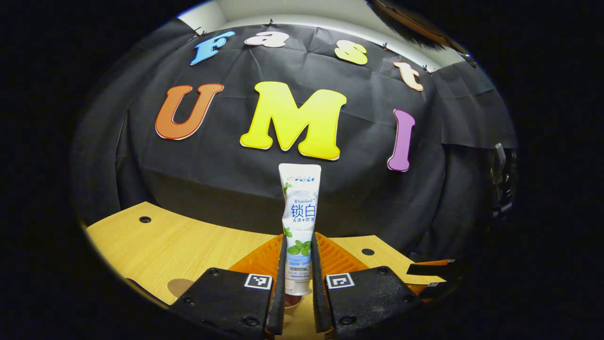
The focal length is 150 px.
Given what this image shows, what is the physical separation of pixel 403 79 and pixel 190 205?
1.233 metres

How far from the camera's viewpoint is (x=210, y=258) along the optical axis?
30.4cm

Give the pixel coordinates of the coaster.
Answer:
(181, 287)

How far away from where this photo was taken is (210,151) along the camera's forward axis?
451mm

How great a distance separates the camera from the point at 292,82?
47.3cm

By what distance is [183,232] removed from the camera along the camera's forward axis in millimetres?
365

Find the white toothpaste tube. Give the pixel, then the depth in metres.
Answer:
(300, 212), 0.126 metres

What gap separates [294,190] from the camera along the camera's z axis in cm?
13.1

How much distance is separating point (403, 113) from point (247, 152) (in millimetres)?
694

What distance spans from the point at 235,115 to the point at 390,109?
63.5 centimetres

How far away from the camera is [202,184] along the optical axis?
0.453 m

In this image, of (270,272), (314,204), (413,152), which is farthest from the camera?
(413,152)

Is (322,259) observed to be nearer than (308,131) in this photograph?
Yes

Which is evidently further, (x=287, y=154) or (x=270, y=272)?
(x=287, y=154)

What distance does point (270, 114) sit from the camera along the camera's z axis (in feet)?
1.548

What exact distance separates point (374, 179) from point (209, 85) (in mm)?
800

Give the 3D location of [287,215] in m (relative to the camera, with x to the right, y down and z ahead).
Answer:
(-0.012, 0.042, 0.127)

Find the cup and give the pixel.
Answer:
(291, 302)

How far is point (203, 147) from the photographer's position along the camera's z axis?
17.46 inches

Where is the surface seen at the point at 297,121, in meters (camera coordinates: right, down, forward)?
(-0.010, -0.202, 0.489)
